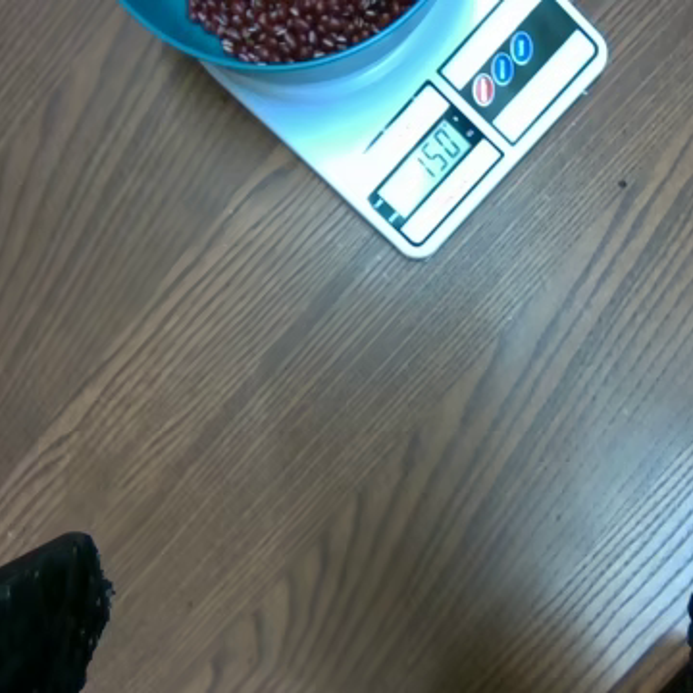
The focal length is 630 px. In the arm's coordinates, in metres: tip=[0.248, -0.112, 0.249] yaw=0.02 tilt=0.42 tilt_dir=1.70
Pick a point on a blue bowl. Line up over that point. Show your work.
Blue bowl: pixel (179, 39)
Where the gripper would land: (431, 392)
Error right in the image ≈ -0.108 m
Error up in the image ≈ 0.158 m
Image right, in the arm's axes = (cos(yaw), sin(yaw)) = (cos(0.02), sin(0.02)) = (1.000, 0.020)
Image up, in the arm's axes = (-sin(yaw), cos(yaw)) = (-0.020, 1.000)
Move = error right × image right + error up × image up = -0.108 × (1.000, 0.020) + 0.158 × (-0.020, 1.000) = (-0.111, 0.156) m
New position = tip + move = (0.248, -0.112) + (-0.111, 0.156) = (0.137, 0.044) m
Distance to move = √((-0.111)² + 0.156²) = 0.191 m
Lined up to begin with (within 0.02 m)? 0.191 ≥ 0.02, so no
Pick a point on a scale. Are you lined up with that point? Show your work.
Scale: pixel (414, 128)
Where the gripper would land: (431, 392)
Error right in the image ≈ -0.010 m
Error up in the image ≈ 0.141 m
Image right, in the arm's axes = (cos(yaw), sin(yaw)) = (cos(0.02), sin(0.02)) = (1.000, 0.020)
Image up, in the arm's axes = (-sin(yaw), cos(yaw)) = (-0.020, 1.000)
Move = error right × image right + error up × image up = -0.010 × (1.000, 0.020) + 0.141 × (-0.020, 1.000) = (-0.013, 0.141) m
New position = tip + move = (0.248, -0.112) + (-0.013, 0.141) = (0.235, 0.029) m
Distance to move = √((-0.013)² + 0.141²) = 0.142 m
Lined up (within 0.02 m)? 0.142 ≥ 0.02, so no
